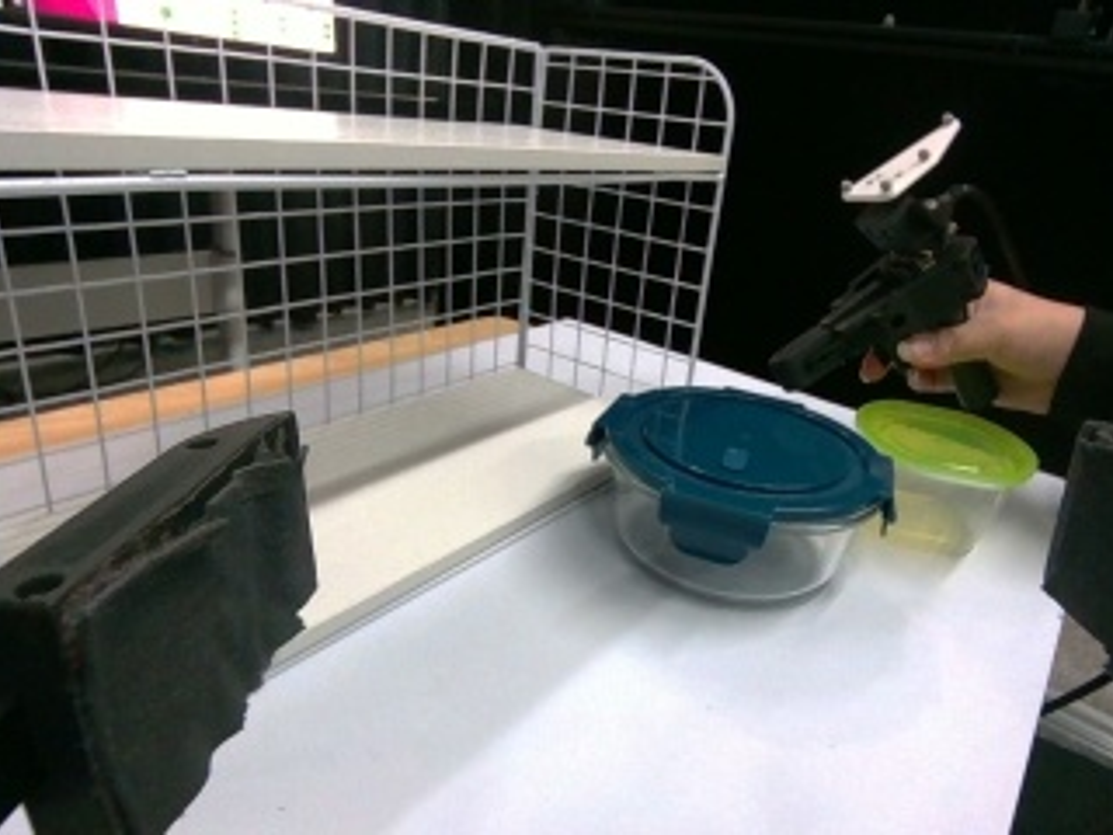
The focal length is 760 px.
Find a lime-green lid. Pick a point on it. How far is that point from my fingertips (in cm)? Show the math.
Where the fingertips would meet: pixel (677, 461), depth ≈ 11.2 cm
Lime-green lid: pixel (947, 471), depth ≈ 41.1 cm
Forward = object depth − fingertip depth = 41.1 − 11.2 = 29.9 cm
Right of the fingertips ≈ 17.7 cm
Down from the fingertips ≈ 2.3 cm
Straight-line distance = √(forward² + right² + down²) = √(29.9² + 17.7² + 2.3²) = 34.8 cm
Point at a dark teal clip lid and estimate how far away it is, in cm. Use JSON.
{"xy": [739, 485], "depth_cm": 34.9}
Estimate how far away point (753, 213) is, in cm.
135.0
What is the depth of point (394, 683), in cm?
29.9
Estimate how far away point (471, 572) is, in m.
0.374
